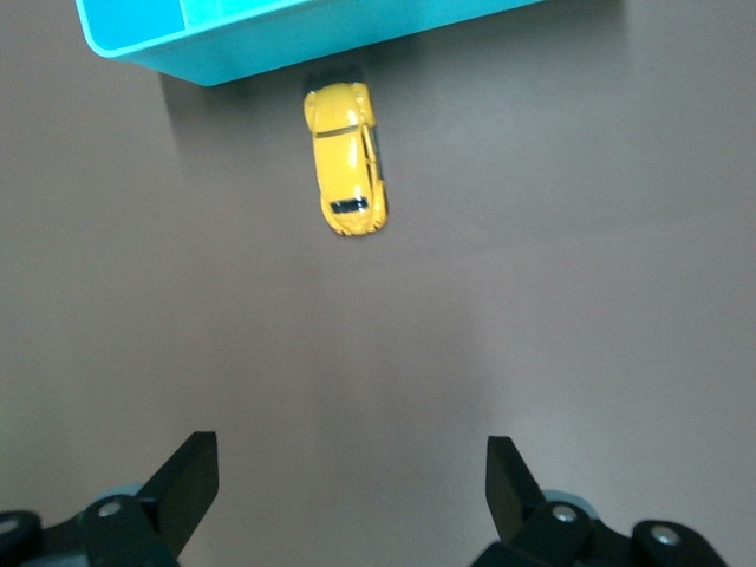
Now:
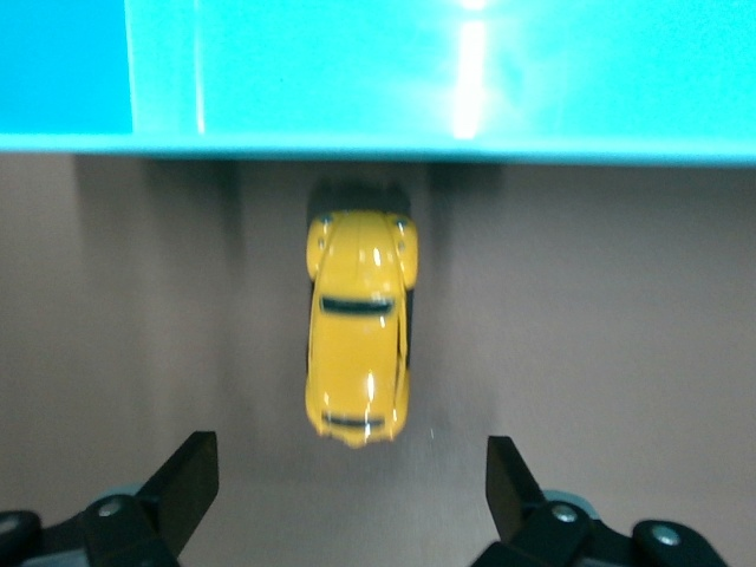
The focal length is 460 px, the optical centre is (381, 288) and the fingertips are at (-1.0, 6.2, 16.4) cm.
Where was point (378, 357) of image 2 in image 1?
[354, 157]
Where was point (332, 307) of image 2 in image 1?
[322, 135]
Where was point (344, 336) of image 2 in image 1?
[331, 149]
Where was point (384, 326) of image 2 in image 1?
[354, 139]
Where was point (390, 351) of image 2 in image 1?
[360, 153]
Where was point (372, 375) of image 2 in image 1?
[353, 172]
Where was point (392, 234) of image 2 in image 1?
[352, 90]
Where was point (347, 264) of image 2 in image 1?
[327, 110]
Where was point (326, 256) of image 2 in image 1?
[315, 111]
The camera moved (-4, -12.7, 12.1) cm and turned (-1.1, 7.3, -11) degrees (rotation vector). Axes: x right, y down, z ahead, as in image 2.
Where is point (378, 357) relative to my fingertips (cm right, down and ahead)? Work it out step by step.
Match in image 1: (354, 157)
Lens distortion: small
Corrected for the turn = (354, 157) rotated by (1.1, -7.3, 11) degrees = (322, 137)
Parallax in y = 137 - 357 = -220 px
Pixels from centre = 137 - 288 = -151 px
Depth = (focal length · move down - pixels from centre · move ahead) / parallax = (460 · (-12.7) - (-151) · 12.1) / (-220) = (-5842 - (-1827.1)) / (-220) = -4014.9 / (-220) = 18.2 cm
Right of the camera = (x - centre x) · depth / focal length = (378 - 381) · 18.2 / 460 = -0.1 cm
Down from the camera = (y - centre y) · depth / focal length = (357 - 288) · 18.2 / 460 = 2.7 cm
From the fingertips = (right, down, depth) - fingertips = (-0.1, 2.7, 18.2) - (-1.0, 6.2, 16.4) = (0.9, -3.5, 1.8) cm
If I closed now, would that point be between the fingertips? no
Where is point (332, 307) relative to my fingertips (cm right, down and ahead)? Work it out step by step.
Match in image 1: (322, 135)
Lens distortion: small
Corrected for the turn = (322, 135) rotated by (1.1, -7.3, 11) degrees = (293, 107)
Parallax in y = 107 - 307 = -200 px
Pixels from centre = 107 - 288 = -181 px
Depth = (focal length · move down - pixels from centre · move ahead) / parallax = (460 · (-12.7) - (-181) · 12.1) / (-200) = (-5842 - (-2190.1)) / (-200) = -3651.9 / (-200) = 18.3 cm
Right of the camera = (x - centre x) · depth / focal length = (332 - 381) · 18.3 / 460 = -1.9 cm
Down from the camera = (y - centre y) · depth / focal length = (307 - 288) · 18.3 / 460 = 0.8 cm
From the fingertips = (right, down, depth) - fingertips = (-1.9, 0.8, 18.3) - (-1.0, 6.2, 16.4) = (-0.9, -5.4, 1.9) cm
If I closed now, would that point be between the fingertips? no
